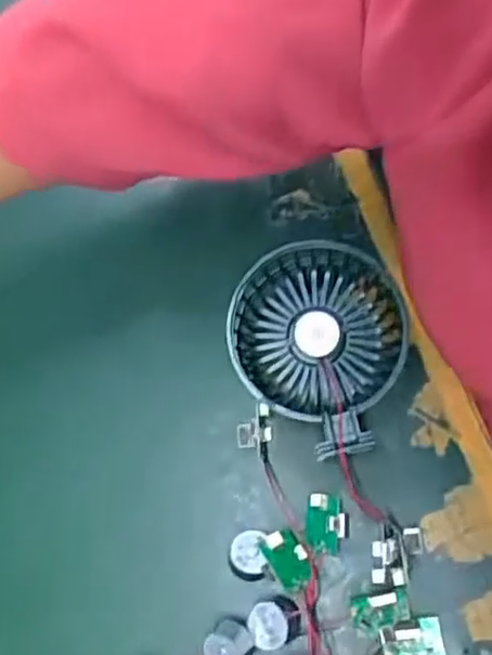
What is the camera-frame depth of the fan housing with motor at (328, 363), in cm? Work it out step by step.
Opposite edges: (320, 240), (320, 459)
Actual size across the line of sight ≈ 11.6 cm
Size in the image = 459 - 240 = 219 px
Focal length ≈ 690 px
Depth = focal length · actual size / size in the image = 690 · 11.6 / 219 = 36.5 cm
